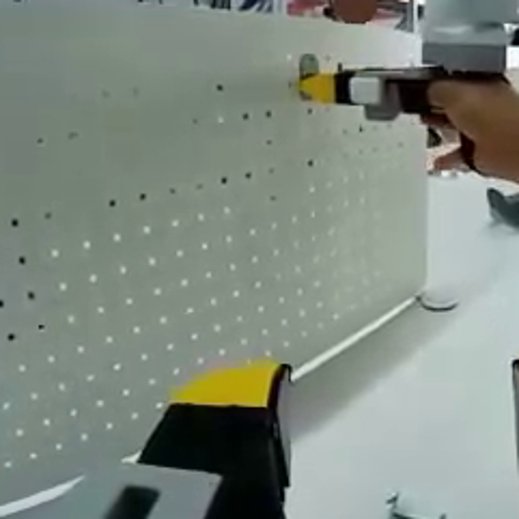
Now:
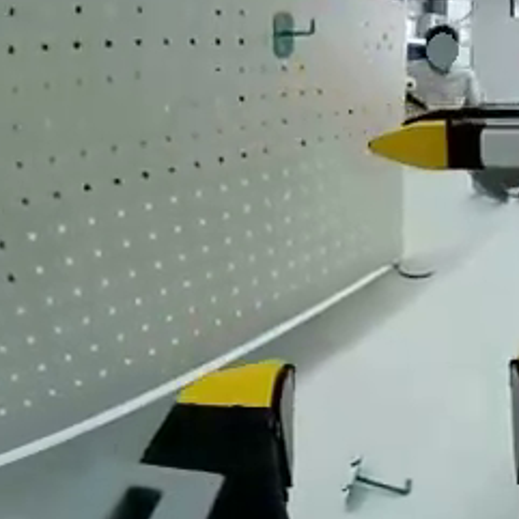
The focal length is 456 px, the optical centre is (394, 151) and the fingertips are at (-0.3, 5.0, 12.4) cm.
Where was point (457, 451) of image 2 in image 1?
[483, 483]
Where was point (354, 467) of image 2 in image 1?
[390, 504]
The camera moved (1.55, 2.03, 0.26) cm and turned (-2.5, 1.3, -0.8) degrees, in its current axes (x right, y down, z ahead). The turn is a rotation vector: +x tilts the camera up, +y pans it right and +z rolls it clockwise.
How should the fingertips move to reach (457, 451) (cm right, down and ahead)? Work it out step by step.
Same point in image 1: (483, 483)
Lens distortion: too large to triangulate
Depth by eye ≈ 29.8 cm
Right of the camera ≈ 4.9 cm
Down from the camera ≈ 23.4 cm
From the fingertips = (right, down, depth) − fingertips = (4.9, 23.4, 29.8) − (-0.3, 5.0, 12.4) = (5.2, 18.4, 17.4) cm
Between the fingers? no
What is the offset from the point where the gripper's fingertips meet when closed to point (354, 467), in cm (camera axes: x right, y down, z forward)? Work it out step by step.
Same point in image 1: (390, 504)
Lens distortion: too large to triangulate
Depth by eye ≈ 27.2 cm
Right of the camera ≈ -2.9 cm
Down from the camera ≈ 22.9 cm
From the fingertips = (right, down, depth) − fingertips = (-2.9, 22.9, 27.2) − (-0.3, 5.0, 12.4) = (-2.6, 17.9, 14.8) cm
Between the fingers? no
